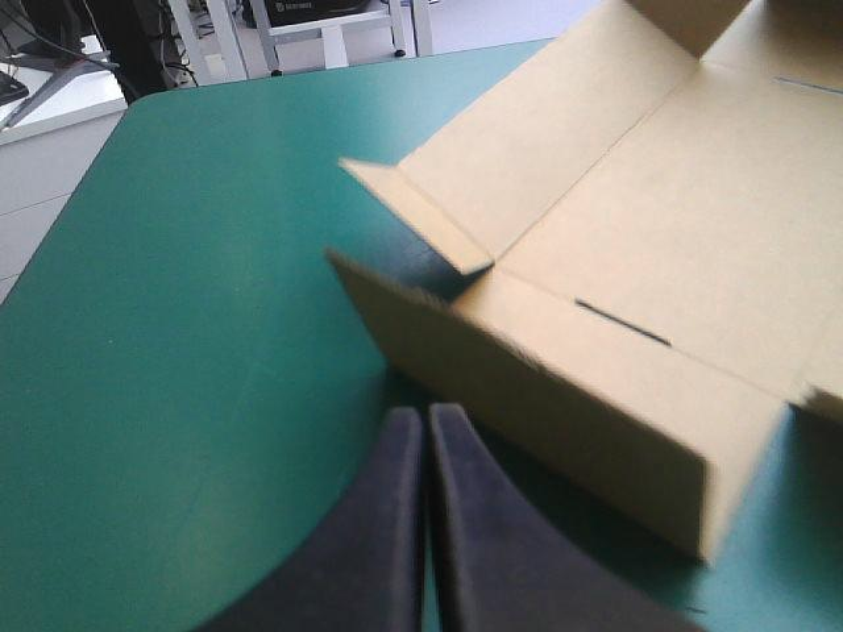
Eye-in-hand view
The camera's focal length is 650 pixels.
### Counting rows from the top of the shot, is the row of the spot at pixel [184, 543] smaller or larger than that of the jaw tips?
The row number is larger for the spot at pixel [184, 543].

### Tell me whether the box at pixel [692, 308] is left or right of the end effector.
Right, no doubt.

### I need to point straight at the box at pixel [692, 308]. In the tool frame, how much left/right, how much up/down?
It's 155 mm to the right and 71 mm down.

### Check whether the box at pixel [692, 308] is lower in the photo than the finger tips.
No.

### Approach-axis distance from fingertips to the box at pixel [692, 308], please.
235 mm along the approach axis.

